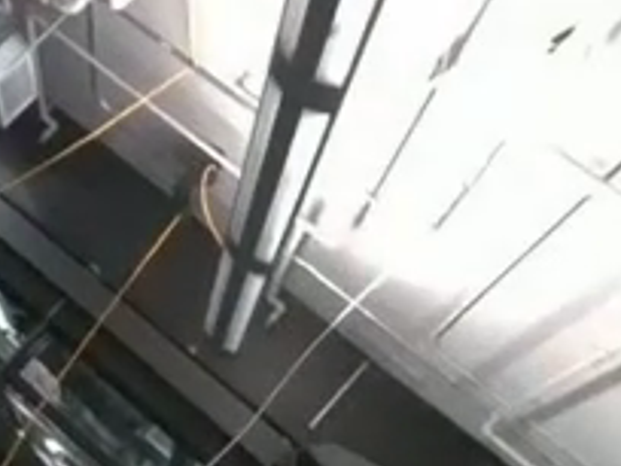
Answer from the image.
Can you estimate how far the point at (x=439, y=217) is from the point at (x=105, y=77)? Measure in meters.
2.05
Can you estimate how far the point at (x=415, y=446) is from the point at (x=403, y=315)? Measure in meters.
0.79
Can you estimate how far the point at (x=445, y=351) is from the point at (x=552, y=226)? Measure in meters.
1.45
Find the depth of the point at (x=552, y=226). Measure in meters.
4.00
Farther one, the point at (x=439, y=217) or the point at (x=403, y=315)?
point at (x=403, y=315)
Quick one: depth of the point at (x=98, y=65)? Measure in meters.
5.34
Give me the depth of the point at (x=445, y=351). Measure in meters.
5.29
What's the range from the camera to the point at (x=415, y=446)? Measure in meters.
5.55
